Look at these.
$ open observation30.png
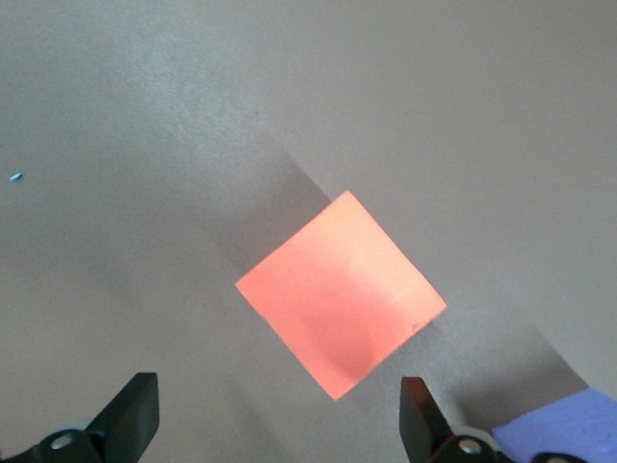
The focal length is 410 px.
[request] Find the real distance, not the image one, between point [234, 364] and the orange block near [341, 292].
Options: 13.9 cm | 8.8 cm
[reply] 8.8 cm
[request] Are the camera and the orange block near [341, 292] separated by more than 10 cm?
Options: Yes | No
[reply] Yes
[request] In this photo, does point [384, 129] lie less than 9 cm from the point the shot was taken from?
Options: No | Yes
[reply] No
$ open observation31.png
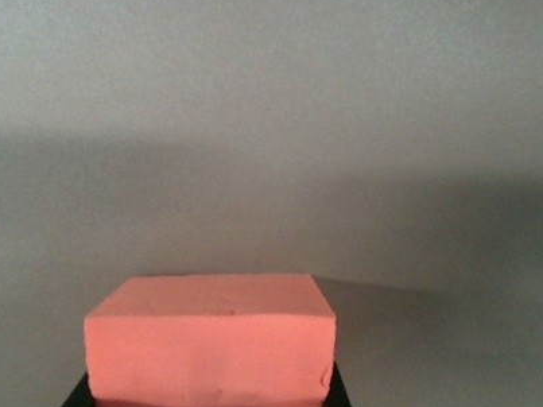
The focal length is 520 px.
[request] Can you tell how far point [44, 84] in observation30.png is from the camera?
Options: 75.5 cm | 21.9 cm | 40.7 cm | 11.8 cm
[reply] 21.9 cm
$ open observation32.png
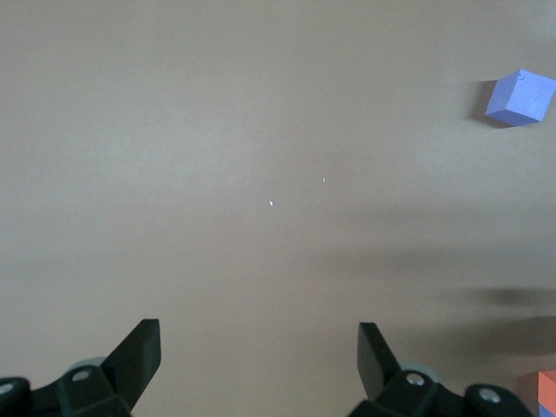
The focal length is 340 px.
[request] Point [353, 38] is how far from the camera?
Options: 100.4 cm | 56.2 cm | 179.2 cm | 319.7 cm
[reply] 56.2 cm
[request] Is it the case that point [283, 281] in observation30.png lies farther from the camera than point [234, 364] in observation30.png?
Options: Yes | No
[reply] No
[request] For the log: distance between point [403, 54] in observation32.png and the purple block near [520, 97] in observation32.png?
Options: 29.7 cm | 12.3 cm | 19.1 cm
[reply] 19.1 cm
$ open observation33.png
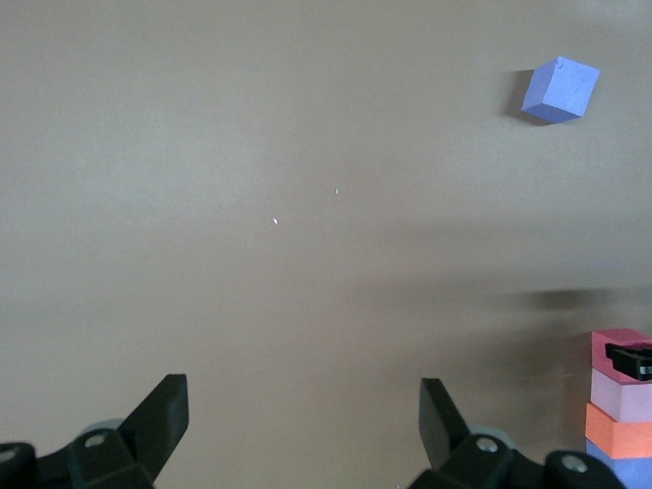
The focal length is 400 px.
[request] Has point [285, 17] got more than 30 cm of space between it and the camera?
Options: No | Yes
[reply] Yes
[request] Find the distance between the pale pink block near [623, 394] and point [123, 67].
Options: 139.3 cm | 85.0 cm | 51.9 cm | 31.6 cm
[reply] 85.0 cm
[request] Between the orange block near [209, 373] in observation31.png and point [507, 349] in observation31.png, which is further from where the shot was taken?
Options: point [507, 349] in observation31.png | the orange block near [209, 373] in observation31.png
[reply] point [507, 349] in observation31.png
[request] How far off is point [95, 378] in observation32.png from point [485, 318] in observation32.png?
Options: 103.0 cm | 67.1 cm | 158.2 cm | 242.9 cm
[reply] 67.1 cm
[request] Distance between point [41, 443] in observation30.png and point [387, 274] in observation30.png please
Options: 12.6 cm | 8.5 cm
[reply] 12.6 cm
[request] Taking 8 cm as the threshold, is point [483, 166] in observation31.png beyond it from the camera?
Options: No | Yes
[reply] Yes
